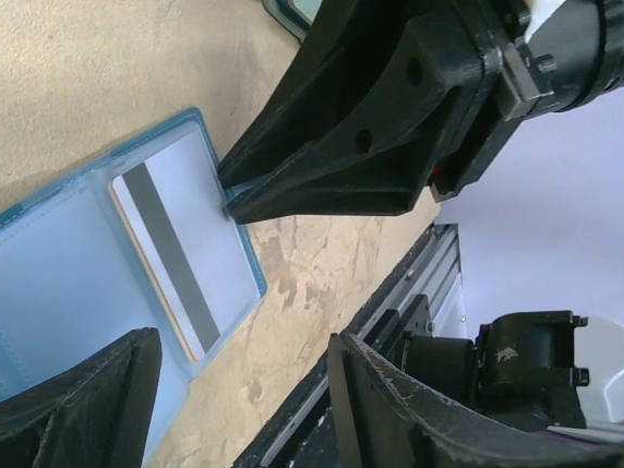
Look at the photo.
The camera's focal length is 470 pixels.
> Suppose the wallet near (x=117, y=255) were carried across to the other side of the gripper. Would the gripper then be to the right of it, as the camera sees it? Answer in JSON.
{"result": "no"}
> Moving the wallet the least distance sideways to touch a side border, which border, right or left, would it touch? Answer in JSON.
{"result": "left"}
